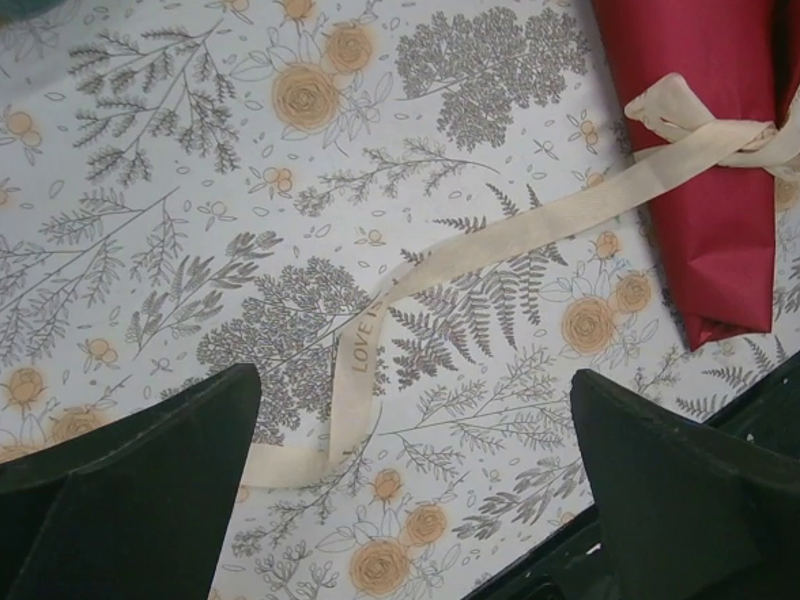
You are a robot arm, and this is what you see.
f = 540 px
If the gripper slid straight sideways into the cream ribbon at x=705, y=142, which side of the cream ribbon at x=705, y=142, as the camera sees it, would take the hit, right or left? left
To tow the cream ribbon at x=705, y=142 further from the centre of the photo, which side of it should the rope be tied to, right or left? right
